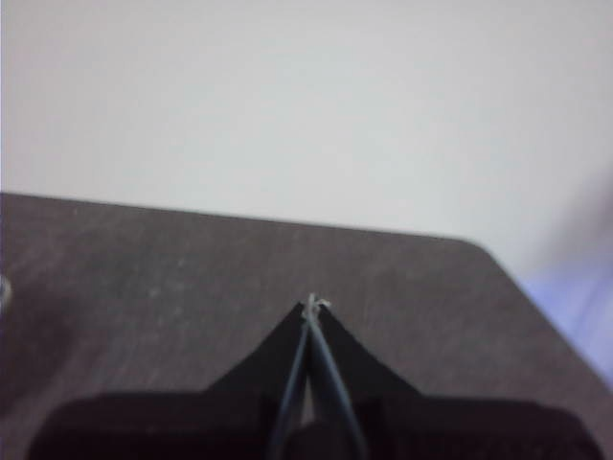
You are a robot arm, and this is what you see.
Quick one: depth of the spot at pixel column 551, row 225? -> Roughly 84.6 centimeters from the viewpoint.
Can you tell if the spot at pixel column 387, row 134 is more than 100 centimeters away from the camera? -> No.
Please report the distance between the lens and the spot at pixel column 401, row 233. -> Roughly 86.0 centimeters.
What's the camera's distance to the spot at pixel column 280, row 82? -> The camera is 70.8 centimeters from the spot at pixel column 280, row 82.
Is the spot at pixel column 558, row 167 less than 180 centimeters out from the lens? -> Yes.
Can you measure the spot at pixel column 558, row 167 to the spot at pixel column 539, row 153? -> Around 4.8 centimeters.
